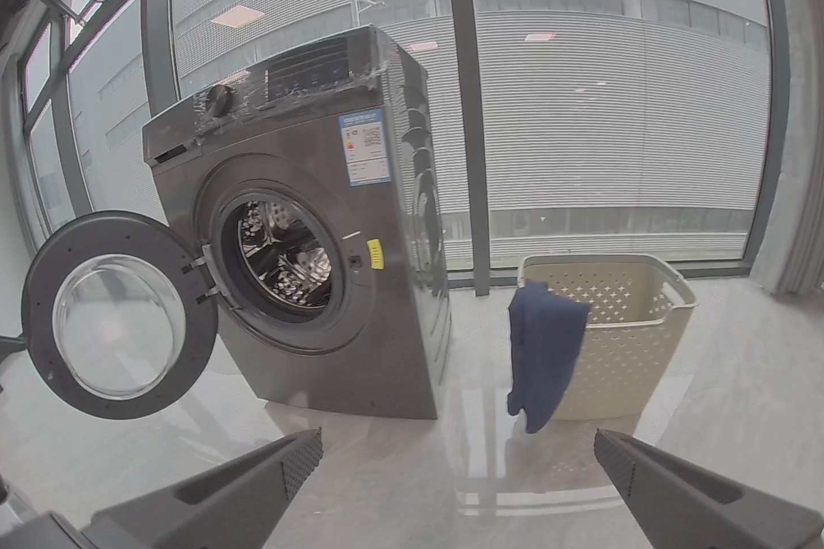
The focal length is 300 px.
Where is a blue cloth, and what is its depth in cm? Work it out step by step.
Pixel: (547, 322)
Edge pixels: (511, 352), (574, 366)
Size in the image = √((574 - 511)² + (366 - 352)²) = 65 px
Real size ≈ 11.9 cm
Depth = focal length · real size / size in the image = 300 · 11.9 / 65 = 54.9 cm
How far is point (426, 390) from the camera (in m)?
0.66
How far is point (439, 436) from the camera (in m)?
0.69
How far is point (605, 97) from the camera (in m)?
0.96
